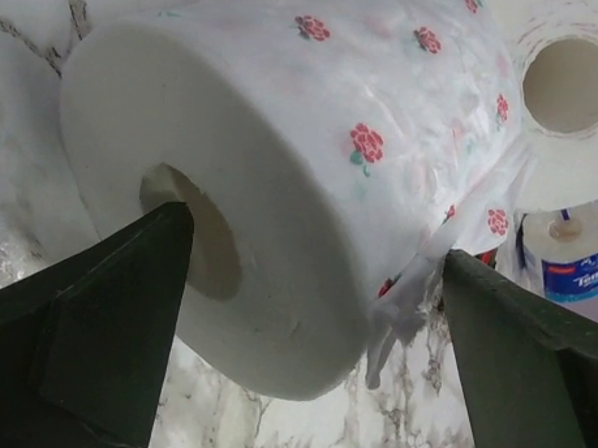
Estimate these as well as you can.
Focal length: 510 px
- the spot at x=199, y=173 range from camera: 4.7 in
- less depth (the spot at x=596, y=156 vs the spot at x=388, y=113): The spot at x=388, y=113
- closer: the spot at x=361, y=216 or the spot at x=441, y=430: The spot at x=361, y=216
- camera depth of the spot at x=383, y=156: 4.5 in
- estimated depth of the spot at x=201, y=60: 4.0 in
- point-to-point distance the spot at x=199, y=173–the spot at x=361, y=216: 1.6 in
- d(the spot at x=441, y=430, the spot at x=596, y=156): 16.7 in
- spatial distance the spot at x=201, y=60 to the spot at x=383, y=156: 1.7 in
